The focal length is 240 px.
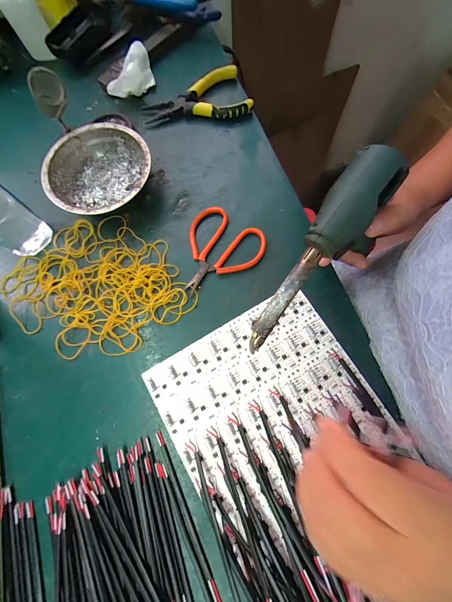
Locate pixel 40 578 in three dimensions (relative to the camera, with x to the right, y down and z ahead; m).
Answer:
(-0.168, 0.251, 0.217)

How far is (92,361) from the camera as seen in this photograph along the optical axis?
27.1cm

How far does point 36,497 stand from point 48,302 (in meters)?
0.199

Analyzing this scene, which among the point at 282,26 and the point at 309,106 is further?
the point at 309,106

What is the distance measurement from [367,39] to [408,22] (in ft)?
0.326

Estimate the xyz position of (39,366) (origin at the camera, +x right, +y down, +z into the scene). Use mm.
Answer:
(-209, 74, 273)

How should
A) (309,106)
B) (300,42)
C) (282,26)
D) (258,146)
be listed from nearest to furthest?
(258,146) → (282,26) → (300,42) → (309,106)

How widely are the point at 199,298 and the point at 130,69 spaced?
1.050 ft

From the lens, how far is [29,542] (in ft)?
0.735

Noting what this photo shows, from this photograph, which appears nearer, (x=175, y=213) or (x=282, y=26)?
(x=175, y=213)

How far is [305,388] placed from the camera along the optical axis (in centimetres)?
25.5

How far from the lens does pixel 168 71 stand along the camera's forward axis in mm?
376

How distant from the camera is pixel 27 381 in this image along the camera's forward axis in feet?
0.880

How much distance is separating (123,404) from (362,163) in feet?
1.023

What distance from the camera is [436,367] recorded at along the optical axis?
17.3 centimetres

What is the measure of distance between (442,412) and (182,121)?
1.425 feet

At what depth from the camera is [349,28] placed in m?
0.522

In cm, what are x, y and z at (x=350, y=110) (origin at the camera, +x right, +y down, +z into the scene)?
(36.0, -55.2, 71.4)

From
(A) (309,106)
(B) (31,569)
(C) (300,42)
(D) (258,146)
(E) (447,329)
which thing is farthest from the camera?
(A) (309,106)

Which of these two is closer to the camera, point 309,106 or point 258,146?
point 258,146

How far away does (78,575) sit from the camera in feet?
0.703

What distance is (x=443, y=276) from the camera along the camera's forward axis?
174mm

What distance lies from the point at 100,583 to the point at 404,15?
1.072 m
